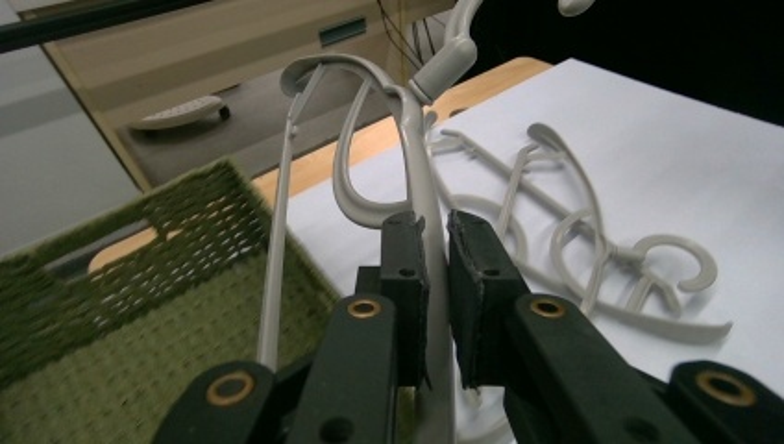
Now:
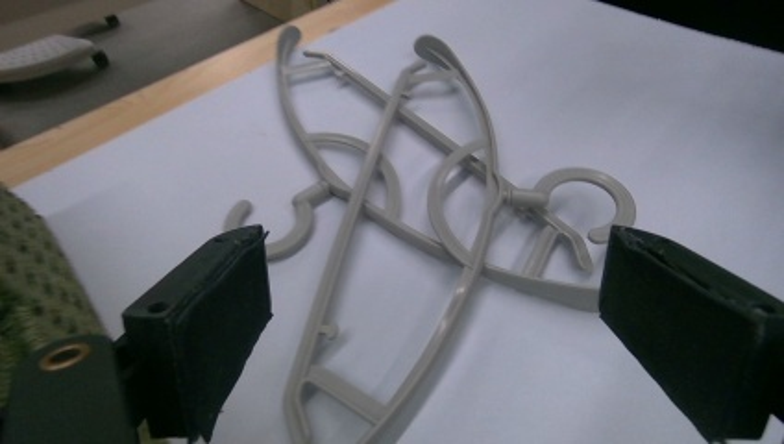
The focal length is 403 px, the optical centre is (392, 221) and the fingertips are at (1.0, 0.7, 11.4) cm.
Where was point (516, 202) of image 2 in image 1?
[619, 257]
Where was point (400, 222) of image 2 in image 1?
[527, 265]
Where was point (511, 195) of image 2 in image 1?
[615, 251]
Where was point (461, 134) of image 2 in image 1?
[570, 202]
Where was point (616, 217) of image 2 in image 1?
[699, 276]
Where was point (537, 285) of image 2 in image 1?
[637, 319]
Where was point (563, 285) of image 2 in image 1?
[658, 320]
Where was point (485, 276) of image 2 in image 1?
[596, 309]
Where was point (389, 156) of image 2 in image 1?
[515, 216]
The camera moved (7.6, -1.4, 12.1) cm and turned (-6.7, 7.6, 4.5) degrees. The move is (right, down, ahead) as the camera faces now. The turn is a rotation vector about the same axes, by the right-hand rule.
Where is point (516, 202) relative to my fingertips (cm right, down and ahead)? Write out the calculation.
Same point in image 1: (619, 257)
Lens distortion: small
Without the rotation = (619, 257) rotated by (6.7, -7.6, -4.5) degrees = (553, 194)
Disparity in x = 553 - 516 = 37 px
Pixels from centre = 553 - 392 = 161 px
Depth = (focal length × move right - pixels from centre × move ahead) / disparity = (403 × 7.6 - 161 × 12.1) / 37 = (3062.8 - 1948.1) / 37 = 1114.7 / 37 = 30.1 cm
Right of the camera = (x - centre x) × depth / focal length = (516 - 392) × 30.1 / 403 = 9.3 cm
Down from the camera = (y - centre y) × depth / focal length = (202 - 221) × 30.1 / 403 = -1.4 cm
From the fingertips = (right, down, depth) - fingertips = (9.3, -1.4, 30.1) - (1.0, 0.7, 11.4) = (8.3, -2.1, 18.7) cm
Between the fingers? no
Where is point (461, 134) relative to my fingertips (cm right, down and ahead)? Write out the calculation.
Same point in image 1: (570, 202)
Lens distortion: small
Without the rotation = (570, 202) rotated by (6.7, -7.6, -4.5) degrees = (508, 145)
Disparity in x = 508 - 461 = 47 px
Pixels from centre = 508 - 392 = 116 px
Depth = (focal length × move right - pixels from centre × move ahead) / disparity = (403 × 7.6 - 116 × 12.1) / 47 = (3062.8 - 1403.6) / 47 = 1659.2 / 47 = 35.3 cm
Right of the camera = (x - centre x) × depth / focal length = (461 - 392) × 35.3 / 403 = 6.0 cm
Down from the camera = (y - centre y) × depth / focal length = (134 - 221) × 35.3 / 403 = -7.6 cm
From the fingertips = (right, down, depth) - fingertips = (6.0, -7.6, 35.3) - (1.0, 0.7, 11.4) = (5.0, -8.3, 23.9) cm
Between the fingers? no
